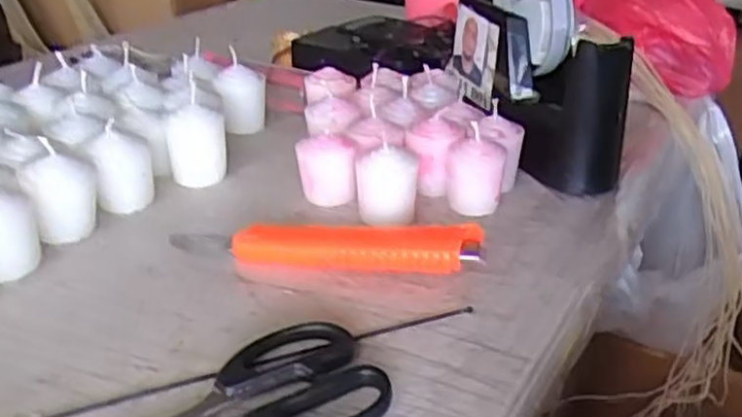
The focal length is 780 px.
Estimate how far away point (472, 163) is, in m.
0.486
